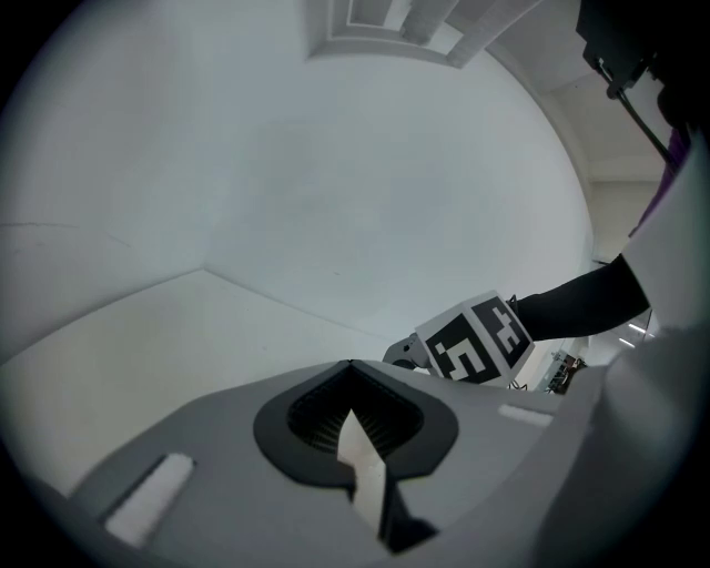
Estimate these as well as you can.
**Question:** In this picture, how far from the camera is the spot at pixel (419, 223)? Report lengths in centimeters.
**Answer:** 49.7 centimeters

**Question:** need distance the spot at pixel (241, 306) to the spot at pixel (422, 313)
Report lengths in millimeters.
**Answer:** 571 millimeters

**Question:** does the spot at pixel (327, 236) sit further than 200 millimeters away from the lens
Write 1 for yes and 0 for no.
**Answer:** 1

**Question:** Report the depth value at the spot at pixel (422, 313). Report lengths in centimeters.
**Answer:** 58.2 centimeters

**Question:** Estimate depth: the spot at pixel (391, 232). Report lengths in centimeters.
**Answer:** 49.3 centimeters

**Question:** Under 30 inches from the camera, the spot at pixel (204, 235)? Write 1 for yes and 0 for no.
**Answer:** 1

